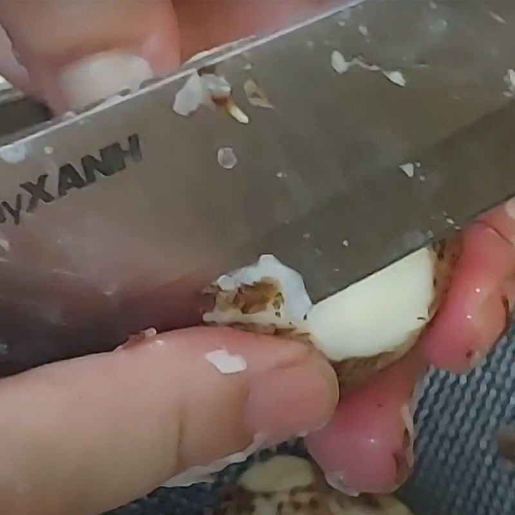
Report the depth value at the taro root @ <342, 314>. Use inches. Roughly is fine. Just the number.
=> 10
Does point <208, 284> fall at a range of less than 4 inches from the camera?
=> nope
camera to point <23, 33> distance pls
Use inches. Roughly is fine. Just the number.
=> 10
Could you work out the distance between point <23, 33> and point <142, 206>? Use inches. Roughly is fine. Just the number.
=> 2
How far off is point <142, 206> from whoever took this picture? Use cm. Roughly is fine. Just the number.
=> 23
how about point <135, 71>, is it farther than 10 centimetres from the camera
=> yep
